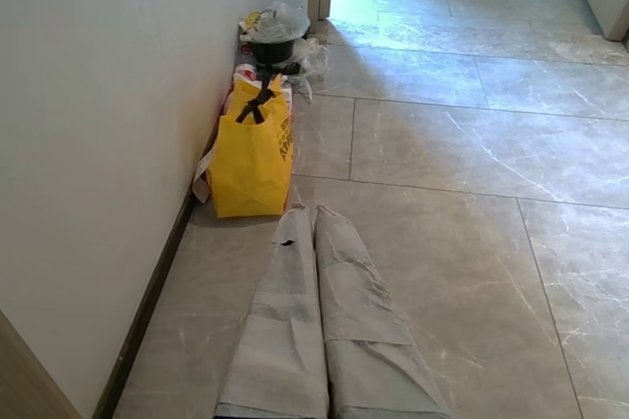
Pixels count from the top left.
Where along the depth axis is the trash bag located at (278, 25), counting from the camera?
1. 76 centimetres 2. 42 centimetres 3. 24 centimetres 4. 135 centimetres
4.

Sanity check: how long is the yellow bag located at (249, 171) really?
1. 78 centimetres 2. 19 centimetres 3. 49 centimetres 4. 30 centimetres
4.

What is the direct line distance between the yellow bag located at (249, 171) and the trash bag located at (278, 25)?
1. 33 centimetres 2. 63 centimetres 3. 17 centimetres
2.

